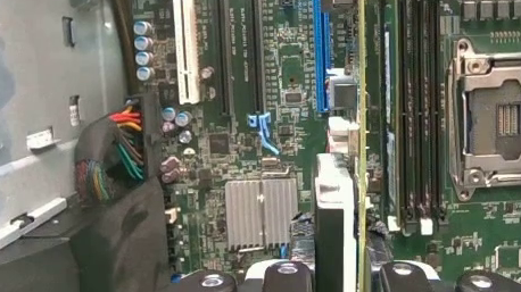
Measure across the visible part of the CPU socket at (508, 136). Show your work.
Real size ≈ 8.3 cm
Endpoints: (506, 53), (510, 185)
Apparent size = √((510 − 506)² + (185 − 53)²) = 132 px
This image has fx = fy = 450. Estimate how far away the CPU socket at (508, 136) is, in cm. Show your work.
Depth = focal length × real size ÷ apparent size = 450 × 8.3 ÷ 132 = 28.3 cm
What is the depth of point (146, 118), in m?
0.26
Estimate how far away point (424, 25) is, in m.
0.28
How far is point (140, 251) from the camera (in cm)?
22.3
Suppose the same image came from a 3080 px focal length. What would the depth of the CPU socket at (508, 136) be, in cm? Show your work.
Depth = focal length × real size ÷ apparent size = 3080 × 8.3 ÷ 132 = 193.7 cm
